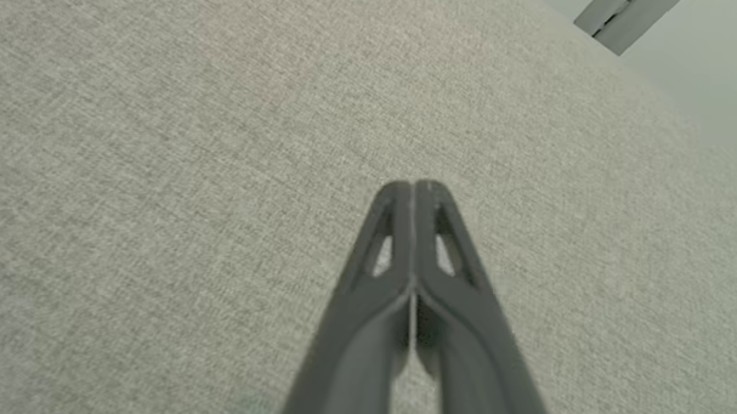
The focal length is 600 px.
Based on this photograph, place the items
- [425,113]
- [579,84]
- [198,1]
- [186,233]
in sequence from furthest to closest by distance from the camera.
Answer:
[579,84] > [425,113] > [198,1] > [186,233]

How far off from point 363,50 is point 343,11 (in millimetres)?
22

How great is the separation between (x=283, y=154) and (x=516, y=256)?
0.094 m

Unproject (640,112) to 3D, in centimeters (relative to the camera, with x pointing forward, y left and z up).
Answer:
(35.2, -16.7, 5.8)

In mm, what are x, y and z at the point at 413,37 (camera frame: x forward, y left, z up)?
(269, -22, 79)

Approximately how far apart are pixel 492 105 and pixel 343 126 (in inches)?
3.42

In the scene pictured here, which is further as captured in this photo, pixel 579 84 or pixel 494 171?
pixel 579 84

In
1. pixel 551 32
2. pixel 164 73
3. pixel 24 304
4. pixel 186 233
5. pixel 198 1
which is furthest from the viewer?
pixel 551 32

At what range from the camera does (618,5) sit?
2.173ft

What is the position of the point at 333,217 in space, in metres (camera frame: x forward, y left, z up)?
(0.193, 0.011, -0.003)

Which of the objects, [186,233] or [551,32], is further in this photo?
[551,32]

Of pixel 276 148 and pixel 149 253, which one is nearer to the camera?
pixel 149 253

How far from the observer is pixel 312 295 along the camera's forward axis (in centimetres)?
17.5

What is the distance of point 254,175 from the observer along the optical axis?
187 millimetres

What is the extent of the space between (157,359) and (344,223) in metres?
0.070

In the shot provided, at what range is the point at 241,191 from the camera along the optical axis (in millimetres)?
182

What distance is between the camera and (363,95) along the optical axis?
0.756 feet

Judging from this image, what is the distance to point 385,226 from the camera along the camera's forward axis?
0.305 ft

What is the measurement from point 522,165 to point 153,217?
0.156m

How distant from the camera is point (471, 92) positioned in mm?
266

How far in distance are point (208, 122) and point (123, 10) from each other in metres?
0.050

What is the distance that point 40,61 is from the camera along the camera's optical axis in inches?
6.85

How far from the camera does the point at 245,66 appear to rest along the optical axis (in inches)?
8.26
